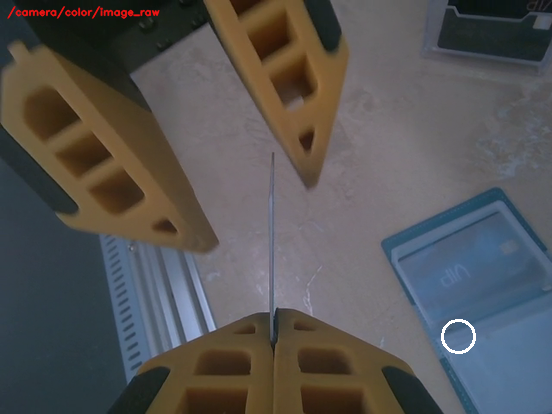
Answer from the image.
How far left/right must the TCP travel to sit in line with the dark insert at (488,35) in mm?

right by 181 millimeters

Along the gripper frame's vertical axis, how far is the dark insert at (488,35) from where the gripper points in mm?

up by 72 millimeters

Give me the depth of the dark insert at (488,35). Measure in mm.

290 millimeters

